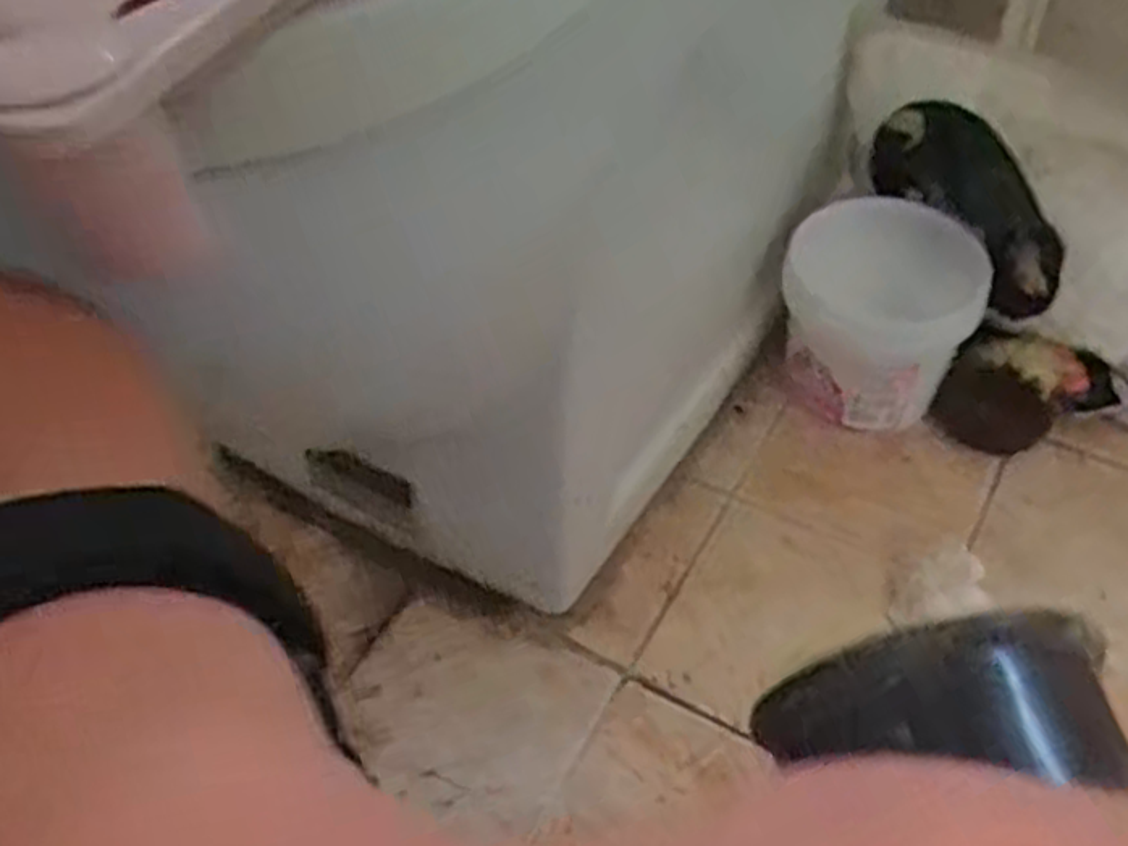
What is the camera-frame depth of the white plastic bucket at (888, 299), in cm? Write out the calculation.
Opposite edges: (883, 196), (883, 431)
True size across the line of sight ≈ 15.8 cm
Size in the image = 431 − 196 = 235 px
Focal length ≈ 1070 px
Distance from the camera = focal length × true size / size in the image = 1070 × 15.8 / 235 = 71.9 cm
